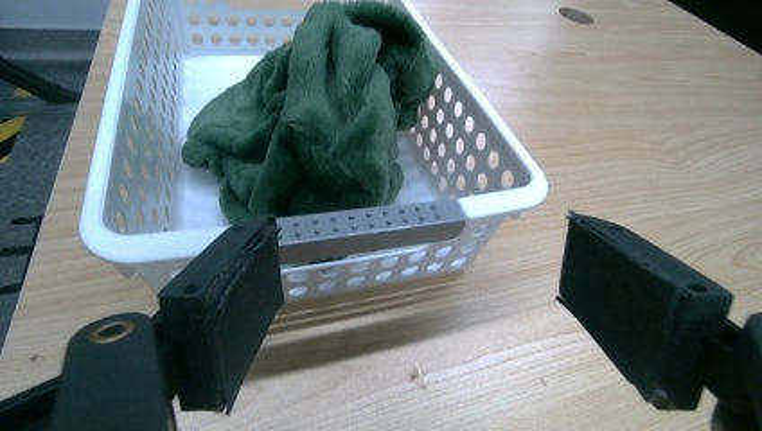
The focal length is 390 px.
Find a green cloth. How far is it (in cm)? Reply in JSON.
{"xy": [292, 137], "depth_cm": 16.7}
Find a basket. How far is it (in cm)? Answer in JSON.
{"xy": [151, 219], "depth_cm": 17.1}
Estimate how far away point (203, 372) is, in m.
0.065
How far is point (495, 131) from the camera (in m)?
0.190
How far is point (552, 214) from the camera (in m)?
0.265
